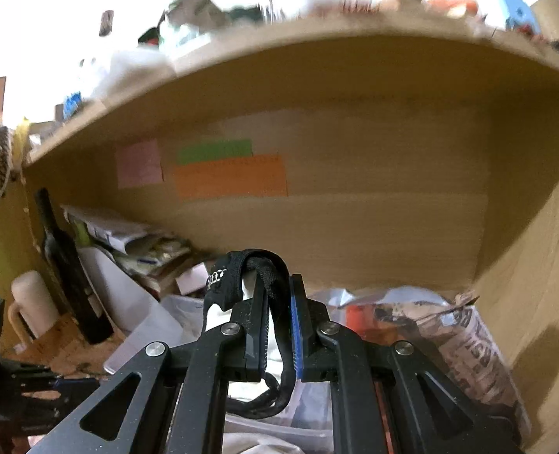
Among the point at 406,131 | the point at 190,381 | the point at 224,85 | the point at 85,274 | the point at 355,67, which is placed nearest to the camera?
the point at 190,381

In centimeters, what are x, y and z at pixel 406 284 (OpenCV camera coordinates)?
(20.7, 9.3, 34.3)

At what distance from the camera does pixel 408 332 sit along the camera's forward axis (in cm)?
31.7

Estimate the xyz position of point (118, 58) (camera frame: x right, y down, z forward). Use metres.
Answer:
(-0.105, -0.110, 0.101)

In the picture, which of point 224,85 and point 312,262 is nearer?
point 224,85

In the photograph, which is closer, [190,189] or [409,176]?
[409,176]

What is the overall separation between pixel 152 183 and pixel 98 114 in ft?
0.966

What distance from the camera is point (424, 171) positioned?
11.11 inches

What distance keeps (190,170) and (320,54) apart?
1.069ft

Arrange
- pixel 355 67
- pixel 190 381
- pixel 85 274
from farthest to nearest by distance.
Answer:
1. pixel 85 274
2. pixel 355 67
3. pixel 190 381

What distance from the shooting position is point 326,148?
12.37 inches

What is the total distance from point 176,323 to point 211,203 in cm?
21.1

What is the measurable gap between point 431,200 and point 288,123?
0.766 ft

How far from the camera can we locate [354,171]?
0.315 metres

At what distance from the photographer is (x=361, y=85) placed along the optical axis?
195 millimetres

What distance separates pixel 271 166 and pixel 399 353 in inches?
12.46

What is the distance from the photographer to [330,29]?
0.280 ft

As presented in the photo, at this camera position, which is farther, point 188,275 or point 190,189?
point 190,189

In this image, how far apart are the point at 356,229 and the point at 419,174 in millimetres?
123

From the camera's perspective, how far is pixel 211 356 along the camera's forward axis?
0.202 ft

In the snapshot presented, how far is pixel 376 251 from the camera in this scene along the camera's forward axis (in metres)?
0.343

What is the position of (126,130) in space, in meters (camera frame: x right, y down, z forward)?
(-0.204, -0.129, 0.255)

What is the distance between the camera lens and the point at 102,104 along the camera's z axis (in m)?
0.138
